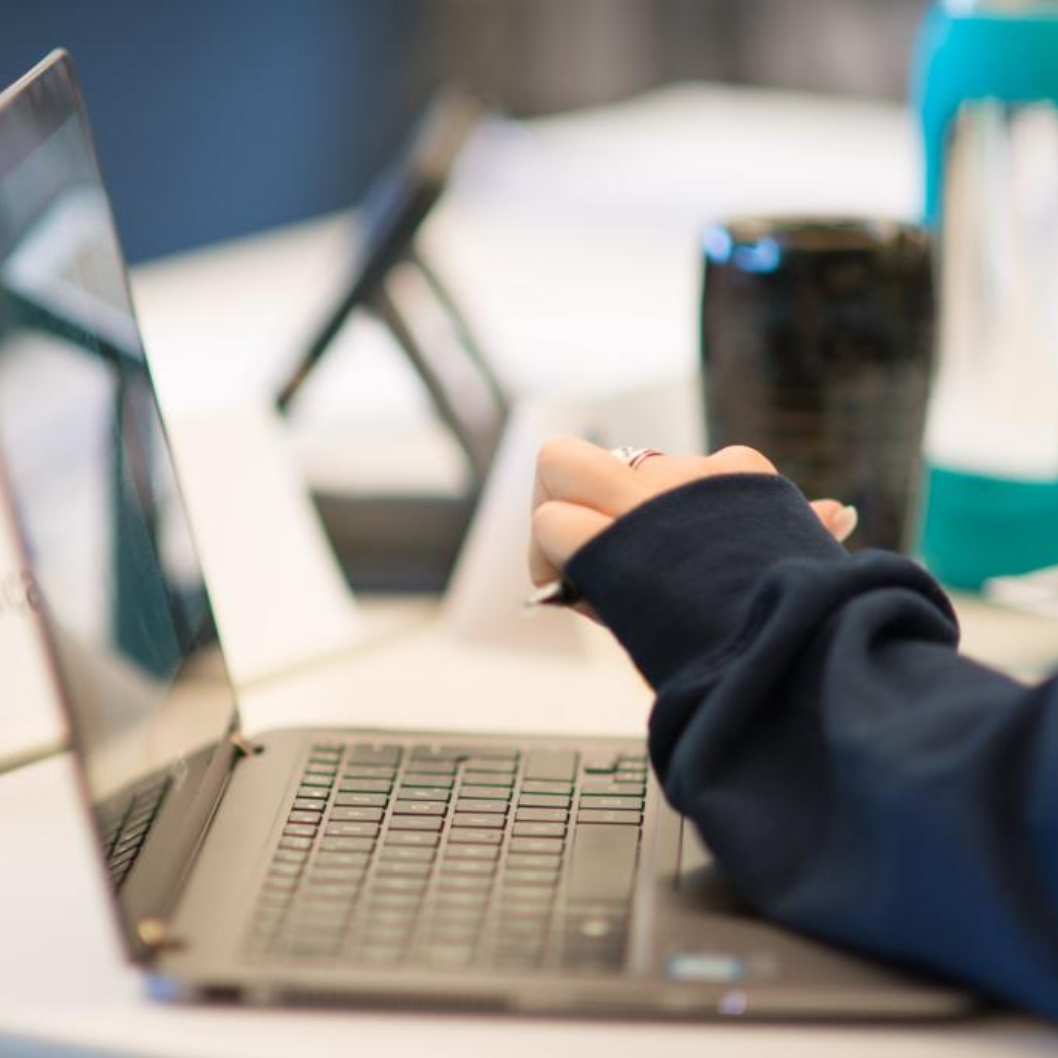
Figure out the length of the black ceramic mug @ (823, 356).
a. 49 cm
b. 27 cm
c. 14 cm
Answer: c.
Planning a pinch grasp: is the black ceramic mug @ (823, 356) narrower than the 20 cm finger gap?
a. Yes
b. No
Answer: a.
How much distance separates the camera from the laptop keyboard @ (455, 857)?
a. 101 cm
b. 49 cm
Answer: a.
